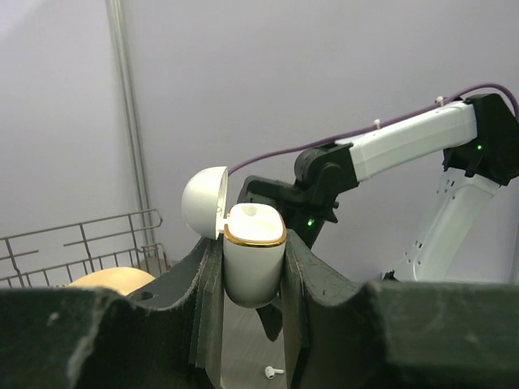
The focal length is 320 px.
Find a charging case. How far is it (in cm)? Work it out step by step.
Position in the image: (253, 228)
Edges: (204, 170), (276, 292)
Size in pixels = sqrt((276 - 204)**2 + (292 - 170)**2) = 142 px
Actual size ~ 5.1 cm
Depth = focal length * actual size / size in pixels = 320 * 5.1 / 142 = 11.5 cm
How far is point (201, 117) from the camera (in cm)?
88.0
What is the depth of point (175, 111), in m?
0.904
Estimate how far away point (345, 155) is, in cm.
39.3
